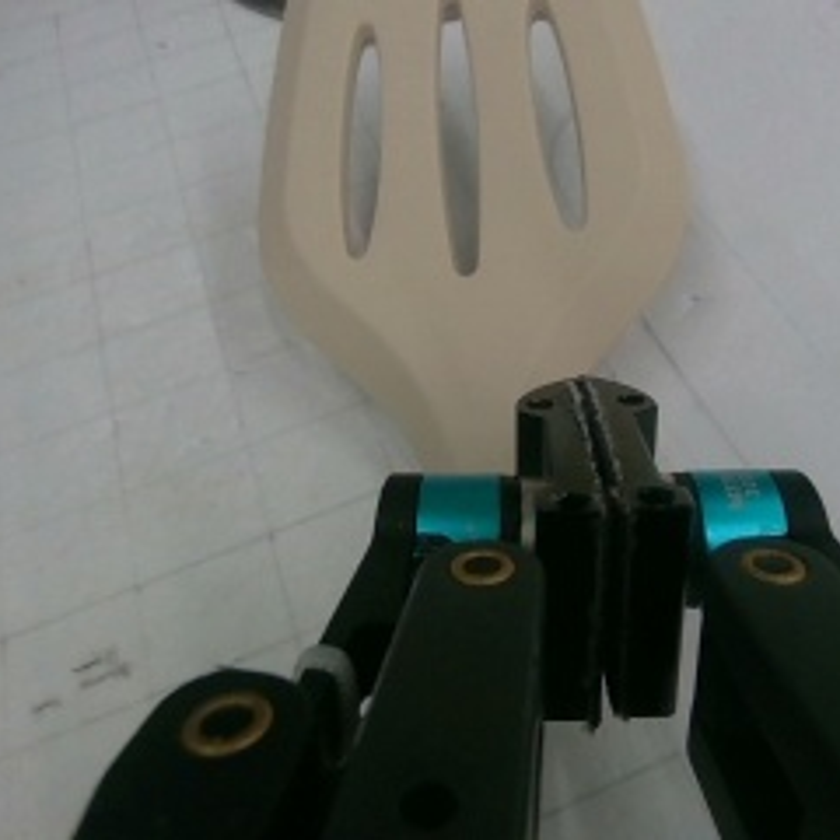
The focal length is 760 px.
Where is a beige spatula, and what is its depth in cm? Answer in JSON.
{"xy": [453, 320], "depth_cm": 12.4}
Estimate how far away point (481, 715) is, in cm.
5.2
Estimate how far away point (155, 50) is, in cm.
21.3
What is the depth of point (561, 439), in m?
0.087
